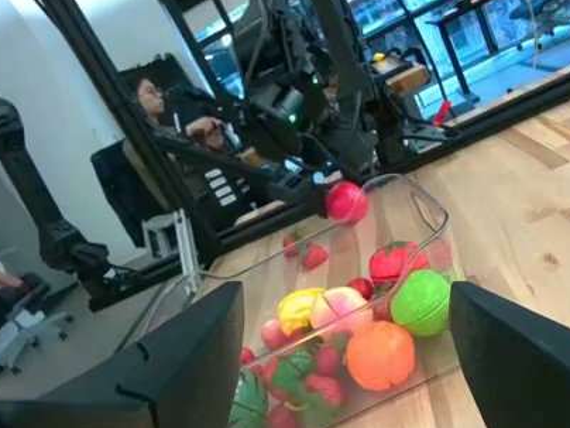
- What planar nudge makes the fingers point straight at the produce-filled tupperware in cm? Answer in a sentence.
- Move 2.4 cm to the right and 13.0 cm down.
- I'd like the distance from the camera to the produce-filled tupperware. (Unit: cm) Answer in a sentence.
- Its depth is about 30.7 cm.
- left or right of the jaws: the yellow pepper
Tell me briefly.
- Confirmed: left.
